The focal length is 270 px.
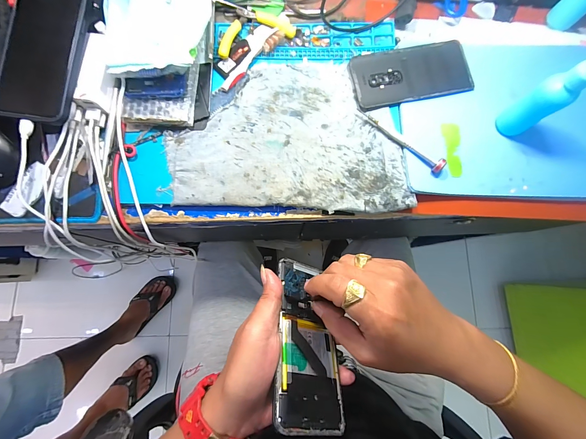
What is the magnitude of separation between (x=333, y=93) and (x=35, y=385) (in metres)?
0.906

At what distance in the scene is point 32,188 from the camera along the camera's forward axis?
0.324 m

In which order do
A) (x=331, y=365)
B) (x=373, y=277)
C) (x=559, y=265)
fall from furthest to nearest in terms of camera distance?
(x=559, y=265) > (x=331, y=365) > (x=373, y=277)

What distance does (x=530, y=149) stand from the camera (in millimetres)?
340

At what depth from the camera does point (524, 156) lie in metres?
0.337

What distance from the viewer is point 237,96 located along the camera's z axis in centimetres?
34.3

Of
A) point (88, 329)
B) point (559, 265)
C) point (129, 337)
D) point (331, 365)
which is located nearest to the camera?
point (331, 365)

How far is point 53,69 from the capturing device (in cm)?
29.3

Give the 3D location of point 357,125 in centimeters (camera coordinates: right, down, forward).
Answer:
(8.1, -11.9, 34.0)

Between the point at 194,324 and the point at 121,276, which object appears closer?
the point at 194,324

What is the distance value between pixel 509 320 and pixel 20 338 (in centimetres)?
191.4

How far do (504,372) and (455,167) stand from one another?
0.721 ft

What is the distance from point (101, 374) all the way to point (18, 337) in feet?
1.115

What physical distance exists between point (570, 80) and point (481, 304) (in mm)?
1083

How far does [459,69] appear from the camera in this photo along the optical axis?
1.149ft

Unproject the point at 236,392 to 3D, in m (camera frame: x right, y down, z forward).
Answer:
(-0.045, 0.136, 0.211)

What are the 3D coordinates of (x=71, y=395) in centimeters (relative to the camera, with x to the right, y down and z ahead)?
(-86.3, 68.7, 104.4)

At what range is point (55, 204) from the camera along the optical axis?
1.050ft

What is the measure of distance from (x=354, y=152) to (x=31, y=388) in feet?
2.885

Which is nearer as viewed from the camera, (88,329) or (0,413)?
(0,413)

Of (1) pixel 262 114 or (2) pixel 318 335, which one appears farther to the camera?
(1) pixel 262 114

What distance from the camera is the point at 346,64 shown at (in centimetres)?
35.2

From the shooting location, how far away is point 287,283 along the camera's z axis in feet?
0.936
